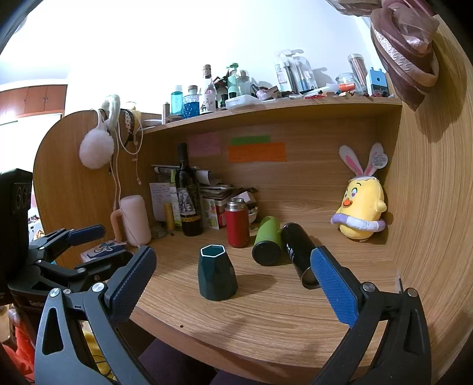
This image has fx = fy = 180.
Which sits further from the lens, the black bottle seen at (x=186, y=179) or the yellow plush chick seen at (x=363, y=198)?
the black bottle
